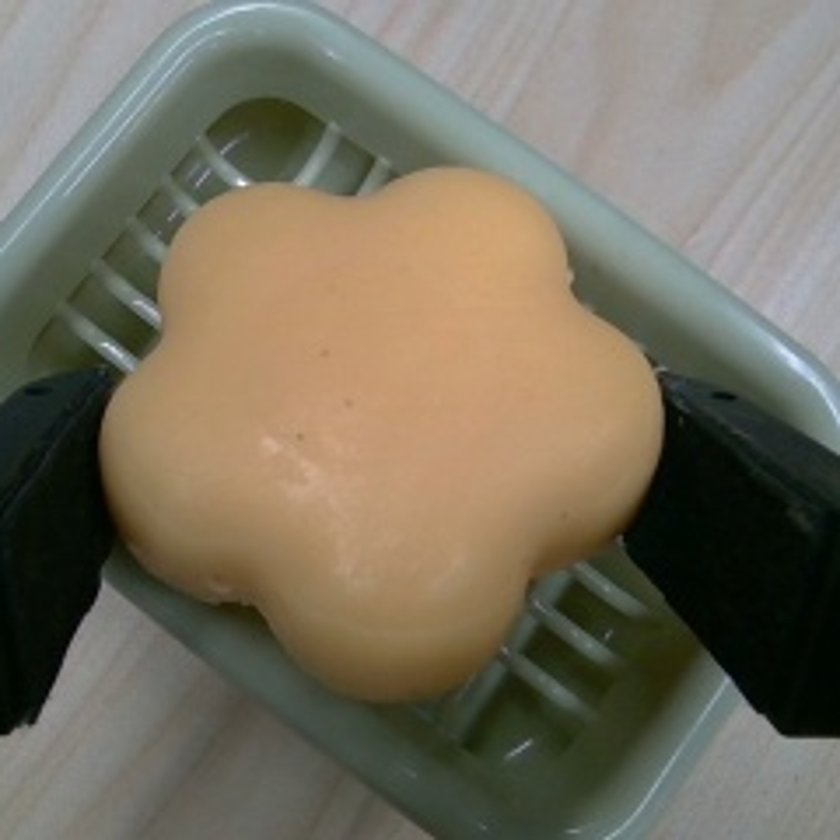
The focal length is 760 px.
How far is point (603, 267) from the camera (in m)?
0.11
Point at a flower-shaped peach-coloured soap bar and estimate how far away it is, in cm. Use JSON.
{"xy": [383, 428], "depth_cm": 7.7}
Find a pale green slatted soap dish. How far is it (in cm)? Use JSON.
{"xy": [264, 96], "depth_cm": 12.2}
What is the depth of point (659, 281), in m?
0.11
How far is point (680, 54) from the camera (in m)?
0.15
